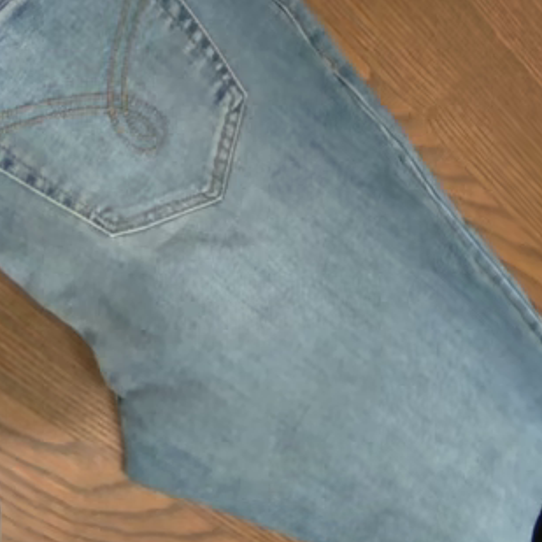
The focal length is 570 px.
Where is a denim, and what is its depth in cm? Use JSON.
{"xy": [149, 141], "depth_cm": 31.4}
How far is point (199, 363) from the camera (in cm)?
33.1
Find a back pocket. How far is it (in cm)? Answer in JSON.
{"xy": [76, 83], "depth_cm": 30.0}
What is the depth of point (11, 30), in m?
0.285
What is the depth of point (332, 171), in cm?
35.2
